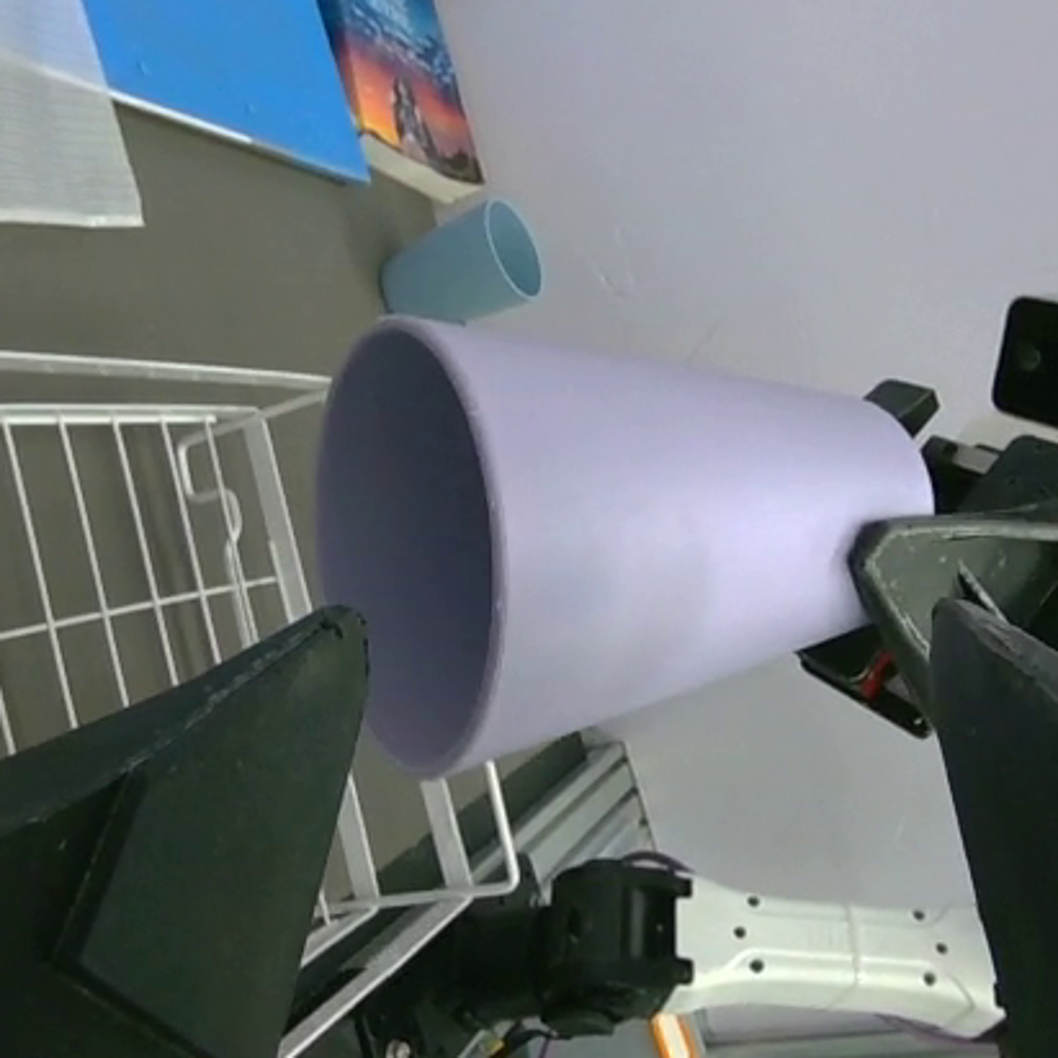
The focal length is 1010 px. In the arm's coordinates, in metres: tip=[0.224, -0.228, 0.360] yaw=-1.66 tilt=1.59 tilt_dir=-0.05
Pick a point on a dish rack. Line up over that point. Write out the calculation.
Dish rack: pixel (42, 559)
Where the gripper would land: (508, 664)
Gap right in the picture ≈ 0.071 m, after correcting for the viewing angle (in raw pixels, the point is left of the landing spot)
Gap up in the picture ≈ 0.188 m
Picture right, in the arm's axes = (cos(yaw), sin(yaw)) = (cos(-1.66), sin(-1.66)) = (-0.089, -0.996)
Picture up, in the arm's axes = (-sin(yaw), cos(yaw)) = (0.996, -0.089)
Move = gap right × picture right + gap up × picture up = 0.071 × (-0.089, -0.996) + 0.188 × (0.996, -0.089) = (0.181, -0.087) m
New position = tip + move = (0.224, -0.228) + (0.181, -0.087) = (0.405, -0.315) m
Length of the move = √(0.181² + (-0.087)²) = 0.201 m
Already lined up (within 0.02 m)? 0.201 ≥ 0.02, so no
